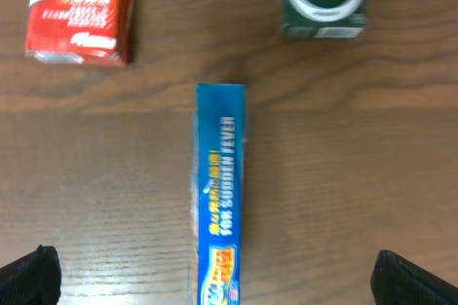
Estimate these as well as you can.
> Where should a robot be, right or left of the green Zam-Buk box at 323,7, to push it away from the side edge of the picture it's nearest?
right
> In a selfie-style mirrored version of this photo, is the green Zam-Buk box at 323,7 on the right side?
no
